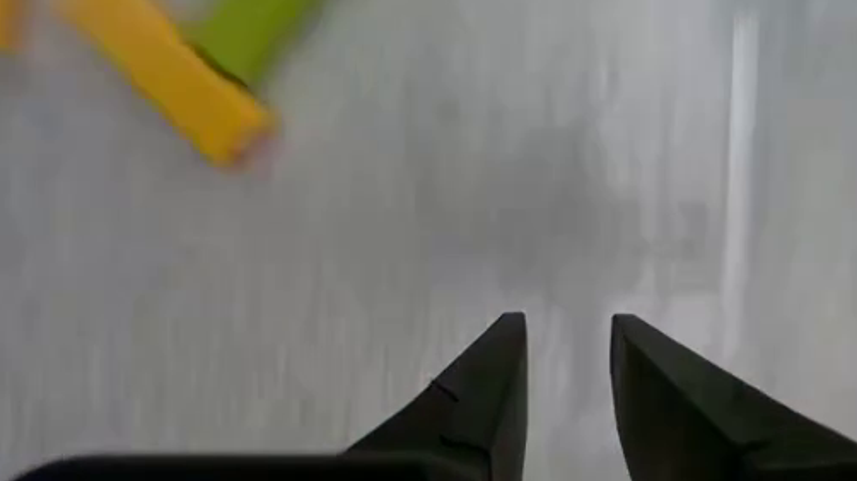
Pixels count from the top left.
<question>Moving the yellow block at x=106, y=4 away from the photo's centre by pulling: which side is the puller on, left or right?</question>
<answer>Left</answer>
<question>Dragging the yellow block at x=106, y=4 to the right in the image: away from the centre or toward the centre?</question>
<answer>Toward the centre</answer>
